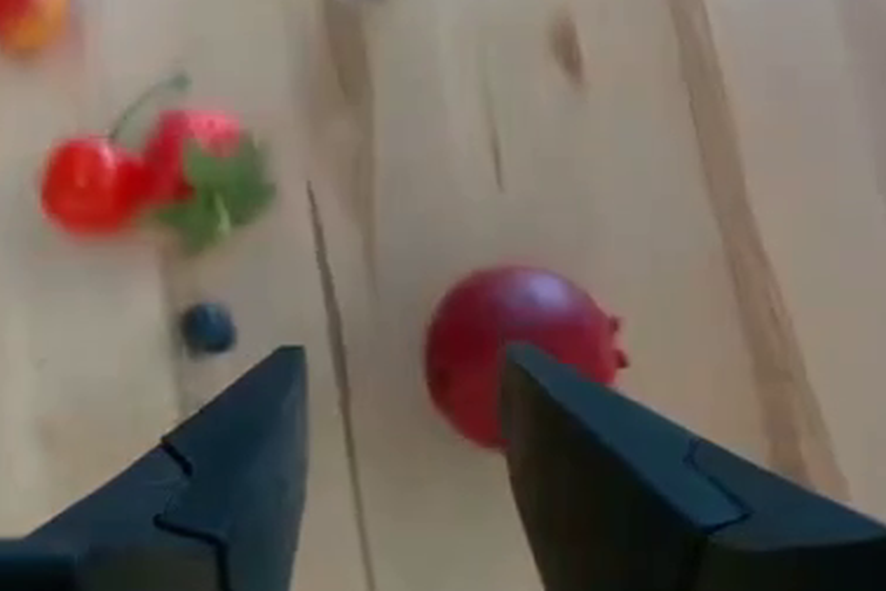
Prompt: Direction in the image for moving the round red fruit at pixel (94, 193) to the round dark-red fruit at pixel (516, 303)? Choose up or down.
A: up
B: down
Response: B

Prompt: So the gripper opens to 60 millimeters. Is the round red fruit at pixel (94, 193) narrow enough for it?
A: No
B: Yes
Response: B

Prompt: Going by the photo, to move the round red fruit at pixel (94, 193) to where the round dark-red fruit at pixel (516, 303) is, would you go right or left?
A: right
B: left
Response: A

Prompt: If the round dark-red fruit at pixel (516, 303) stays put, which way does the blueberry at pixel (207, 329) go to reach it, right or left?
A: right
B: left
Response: A

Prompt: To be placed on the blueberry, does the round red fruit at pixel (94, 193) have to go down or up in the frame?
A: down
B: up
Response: A

